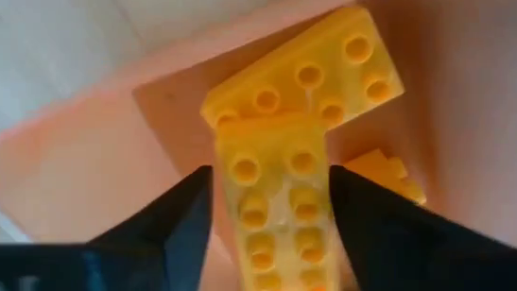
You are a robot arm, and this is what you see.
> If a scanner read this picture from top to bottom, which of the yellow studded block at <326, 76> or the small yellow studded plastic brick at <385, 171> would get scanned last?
the small yellow studded plastic brick
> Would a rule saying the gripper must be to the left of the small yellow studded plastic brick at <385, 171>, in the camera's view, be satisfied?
yes
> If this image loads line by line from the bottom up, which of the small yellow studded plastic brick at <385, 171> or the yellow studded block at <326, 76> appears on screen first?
the small yellow studded plastic brick
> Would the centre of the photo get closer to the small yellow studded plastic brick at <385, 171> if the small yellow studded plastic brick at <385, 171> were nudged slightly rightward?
no
